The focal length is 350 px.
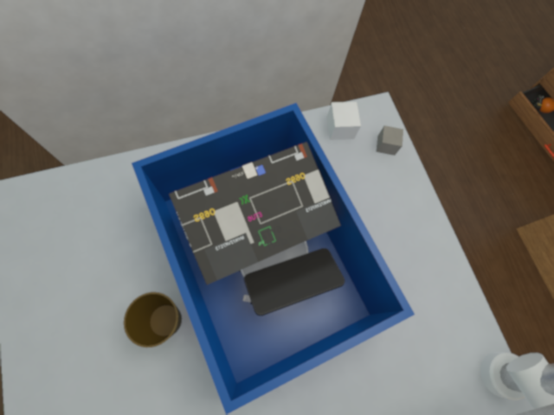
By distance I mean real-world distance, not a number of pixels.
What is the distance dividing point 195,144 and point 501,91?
80.98 inches

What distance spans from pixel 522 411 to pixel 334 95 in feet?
5.27

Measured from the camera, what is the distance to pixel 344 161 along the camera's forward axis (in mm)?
788

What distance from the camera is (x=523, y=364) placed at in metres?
0.58

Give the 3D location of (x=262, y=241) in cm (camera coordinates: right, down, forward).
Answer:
(-2.2, 5.4, 55.3)

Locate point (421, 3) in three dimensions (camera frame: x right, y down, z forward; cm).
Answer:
(88.7, -126.1, 217.4)

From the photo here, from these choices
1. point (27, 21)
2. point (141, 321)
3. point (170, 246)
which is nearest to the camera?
point (170, 246)

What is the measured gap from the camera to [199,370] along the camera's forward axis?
63.3cm

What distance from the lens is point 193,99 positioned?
40.49 inches

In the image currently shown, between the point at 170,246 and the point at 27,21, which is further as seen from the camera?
the point at 27,21

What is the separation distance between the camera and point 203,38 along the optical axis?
0.83m

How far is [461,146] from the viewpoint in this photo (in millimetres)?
1855

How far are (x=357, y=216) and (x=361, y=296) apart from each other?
19.7 cm

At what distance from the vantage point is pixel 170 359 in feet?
2.09

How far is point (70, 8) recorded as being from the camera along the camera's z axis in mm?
674

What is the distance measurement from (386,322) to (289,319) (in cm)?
21.0

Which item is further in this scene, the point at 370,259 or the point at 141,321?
the point at 141,321

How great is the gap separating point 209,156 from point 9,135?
1623mm

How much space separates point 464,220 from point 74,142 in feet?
5.50

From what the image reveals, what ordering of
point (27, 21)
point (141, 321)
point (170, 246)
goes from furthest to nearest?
point (27, 21) → point (141, 321) → point (170, 246)

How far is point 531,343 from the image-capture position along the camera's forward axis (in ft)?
5.08

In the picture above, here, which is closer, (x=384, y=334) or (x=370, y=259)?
(x=370, y=259)

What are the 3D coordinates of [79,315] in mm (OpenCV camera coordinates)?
(-365, 199, 651)
